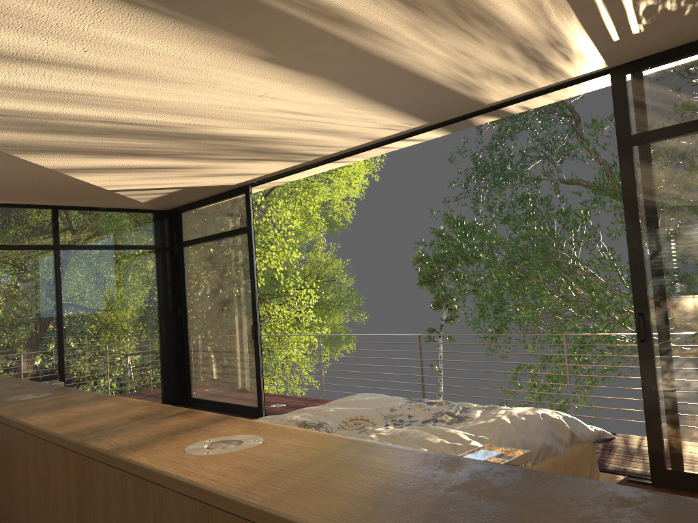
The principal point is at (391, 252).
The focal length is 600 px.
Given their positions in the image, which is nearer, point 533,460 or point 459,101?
point 533,460

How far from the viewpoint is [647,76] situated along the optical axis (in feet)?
11.5

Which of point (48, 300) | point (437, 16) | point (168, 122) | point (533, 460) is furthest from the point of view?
point (48, 300)

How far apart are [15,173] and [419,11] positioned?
3.06 m

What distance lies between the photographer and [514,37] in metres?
2.57

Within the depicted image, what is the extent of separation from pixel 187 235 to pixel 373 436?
5.62 m

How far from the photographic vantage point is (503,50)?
9.03 ft

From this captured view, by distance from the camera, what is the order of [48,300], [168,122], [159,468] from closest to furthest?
[159,468], [168,122], [48,300]

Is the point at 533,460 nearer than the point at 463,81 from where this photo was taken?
Yes

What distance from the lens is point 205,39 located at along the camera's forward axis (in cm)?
192

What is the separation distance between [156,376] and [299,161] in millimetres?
3776

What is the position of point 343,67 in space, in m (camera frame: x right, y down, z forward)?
(-0.20, -0.78, 2.53)

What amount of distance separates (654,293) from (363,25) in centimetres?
237

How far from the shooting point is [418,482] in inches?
31.9

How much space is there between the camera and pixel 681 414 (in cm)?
337

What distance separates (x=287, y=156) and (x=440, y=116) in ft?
4.40

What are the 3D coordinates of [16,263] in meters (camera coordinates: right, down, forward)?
(-4.05, 0.12, 6.51)

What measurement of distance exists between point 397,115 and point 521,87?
802 mm

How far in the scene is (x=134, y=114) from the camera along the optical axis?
2.69 metres

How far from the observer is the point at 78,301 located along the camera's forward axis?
6.91 meters

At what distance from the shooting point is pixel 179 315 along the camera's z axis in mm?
7694

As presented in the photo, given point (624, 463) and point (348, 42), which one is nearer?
point (348, 42)

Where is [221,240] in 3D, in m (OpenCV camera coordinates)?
(-1.94, -0.14, 6.89)
